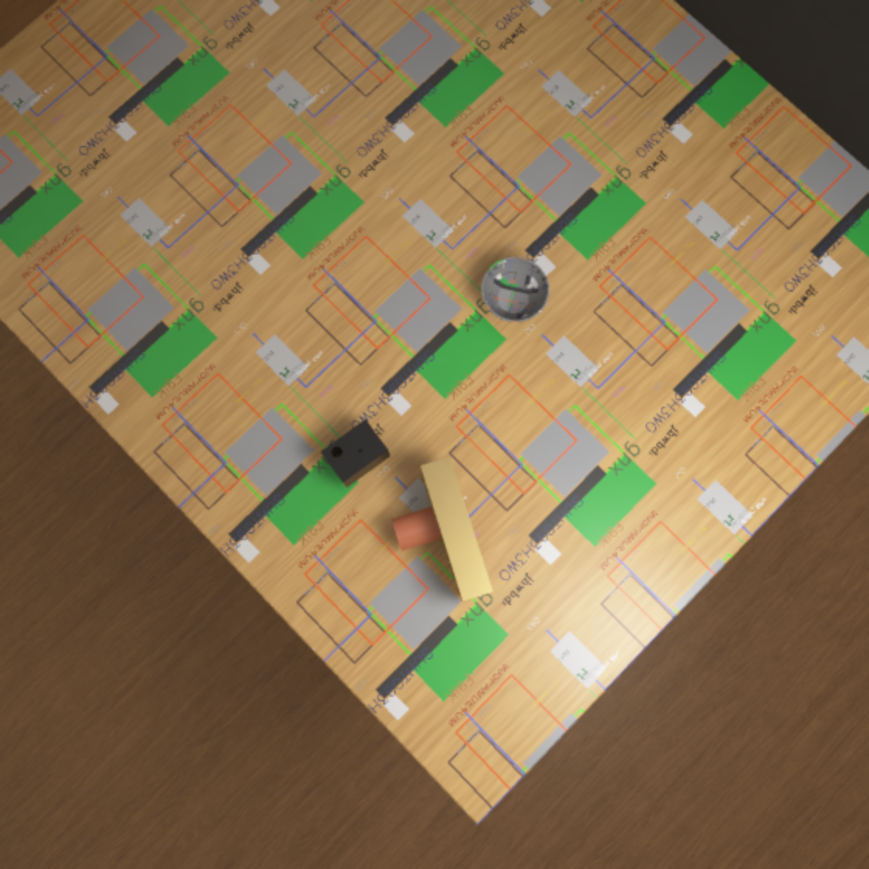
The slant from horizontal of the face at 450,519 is 0°.
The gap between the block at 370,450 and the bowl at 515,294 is 0.21m.
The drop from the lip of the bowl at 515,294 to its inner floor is 0.04m.
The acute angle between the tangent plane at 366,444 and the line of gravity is 88°.
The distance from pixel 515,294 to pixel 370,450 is 0.29m.
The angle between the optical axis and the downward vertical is 10°.
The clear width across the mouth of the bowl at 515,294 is 0.08m.
